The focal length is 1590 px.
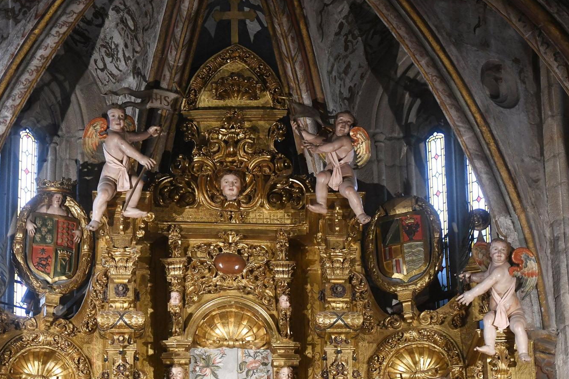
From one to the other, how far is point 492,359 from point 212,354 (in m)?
3.41

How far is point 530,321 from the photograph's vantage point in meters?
18.9

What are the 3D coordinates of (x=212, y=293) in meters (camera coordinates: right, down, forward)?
(-0.88, 1.27, 19.58)

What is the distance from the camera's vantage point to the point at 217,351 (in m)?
19.5

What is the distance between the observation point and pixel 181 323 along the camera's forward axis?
19.3 meters

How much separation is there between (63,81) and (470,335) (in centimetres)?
657

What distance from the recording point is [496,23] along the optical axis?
19.6 meters

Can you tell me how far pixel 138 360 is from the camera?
19.2 metres

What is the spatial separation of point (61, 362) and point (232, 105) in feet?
13.2

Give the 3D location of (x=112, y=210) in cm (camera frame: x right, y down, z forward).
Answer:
(-211, 25, 1954)

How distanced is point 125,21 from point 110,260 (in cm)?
337

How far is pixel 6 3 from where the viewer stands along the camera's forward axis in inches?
765

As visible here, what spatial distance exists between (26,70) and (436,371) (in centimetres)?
624

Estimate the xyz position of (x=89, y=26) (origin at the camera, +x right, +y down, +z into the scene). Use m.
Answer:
(-2.58, -2.16, 21.01)

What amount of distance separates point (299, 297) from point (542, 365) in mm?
3182

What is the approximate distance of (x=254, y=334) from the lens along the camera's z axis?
64.2 feet

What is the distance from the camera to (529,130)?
64.3ft

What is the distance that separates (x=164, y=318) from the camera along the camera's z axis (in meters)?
19.7
